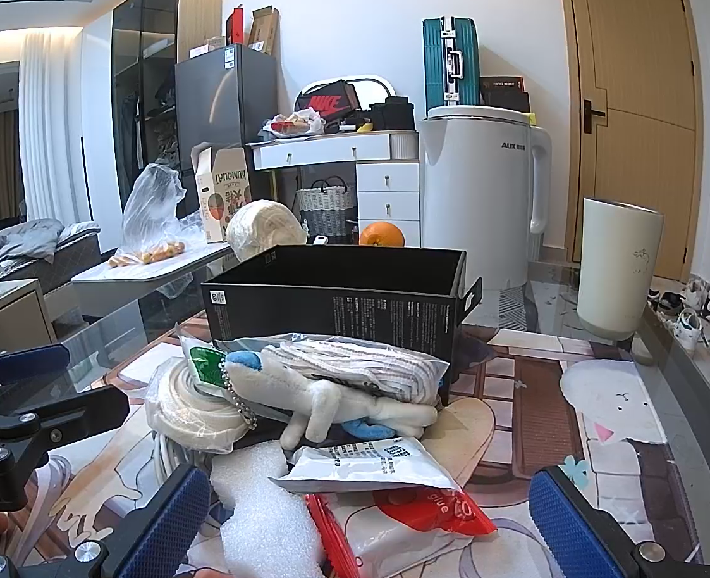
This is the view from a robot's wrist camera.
<question>what depth is the white plush keychain toy @ column 325, row 398 at
(1) 12 inches
(2) 7 inches</question>
<answer>2</answer>
<question>Distance of the red-and-white plastic pouch @ column 415, row 523 from the lens?
(1) 10 inches
(2) 5 inches
(3) 1 inch
(4) 3 inches</question>
<answer>2</answer>
<question>Need to know the nearer one: the open black box @ column 339, row 297 or the white foam strip @ column 269, row 530.
(1) the open black box
(2) the white foam strip</question>
<answer>2</answer>
<question>Not the pixel distance, the real one: how far is the open black box @ column 339, row 297 from the red-and-white plastic pouch @ column 415, row 523?
(1) 3 inches
(2) 6 inches
(3) 10 inches
(4) 2 inches</question>
<answer>2</answer>
<question>Checking: how far is the printed sachet @ column 370, row 461 from the white foam strip @ column 269, row 530?
(1) 2 inches
(2) 1 inch</question>
<answer>1</answer>
<question>whats closer to the camera the printed sachet @ column 370, row 461 or pixel column 545, row 514
(1) pixel column 545, row 514
(2) the printed sachet @ column 370, row 461</question>
<answer>1</answer>
